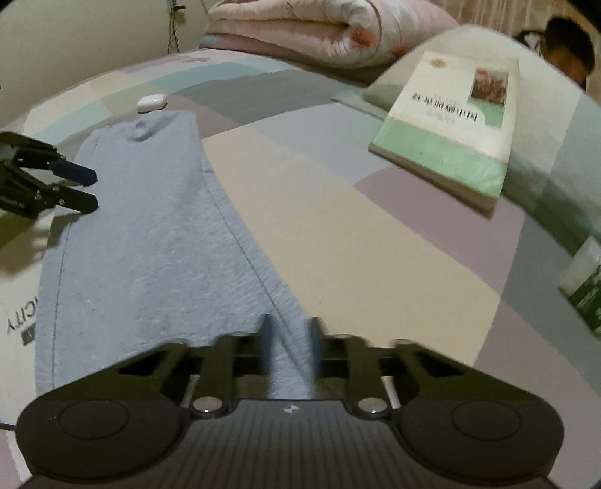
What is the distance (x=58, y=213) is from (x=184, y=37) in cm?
168.4

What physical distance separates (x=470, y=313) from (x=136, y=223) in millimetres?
259

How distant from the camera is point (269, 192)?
242mm

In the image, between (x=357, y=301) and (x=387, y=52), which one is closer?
(x=357, y=301)

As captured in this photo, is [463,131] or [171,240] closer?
[171,240]

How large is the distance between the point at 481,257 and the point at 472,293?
4.9 cm

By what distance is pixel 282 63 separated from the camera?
0.612 meters

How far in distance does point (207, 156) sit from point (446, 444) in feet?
0.995

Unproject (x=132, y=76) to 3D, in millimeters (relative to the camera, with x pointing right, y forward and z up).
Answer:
(-458, 575, 521)

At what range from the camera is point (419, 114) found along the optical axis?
0.295m

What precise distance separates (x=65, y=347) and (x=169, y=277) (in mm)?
84

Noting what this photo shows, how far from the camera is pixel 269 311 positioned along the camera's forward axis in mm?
151

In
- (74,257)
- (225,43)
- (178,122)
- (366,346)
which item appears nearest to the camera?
(366,346)

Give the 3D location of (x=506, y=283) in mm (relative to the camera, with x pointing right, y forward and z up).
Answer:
(190, 196, -21)

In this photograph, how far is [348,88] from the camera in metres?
0.494

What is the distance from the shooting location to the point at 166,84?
473mm

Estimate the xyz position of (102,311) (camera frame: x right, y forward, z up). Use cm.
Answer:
(-11.5, 13.9, -3.1)

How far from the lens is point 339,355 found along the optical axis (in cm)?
9.0

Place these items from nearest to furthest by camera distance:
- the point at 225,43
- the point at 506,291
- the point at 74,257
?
the point at 74,257
the point at 506,291
the point at 225,43

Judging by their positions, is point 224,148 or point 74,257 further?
point 224,148

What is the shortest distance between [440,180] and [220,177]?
235mm

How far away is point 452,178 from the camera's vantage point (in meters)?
0.262

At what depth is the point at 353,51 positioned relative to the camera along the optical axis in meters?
0.459
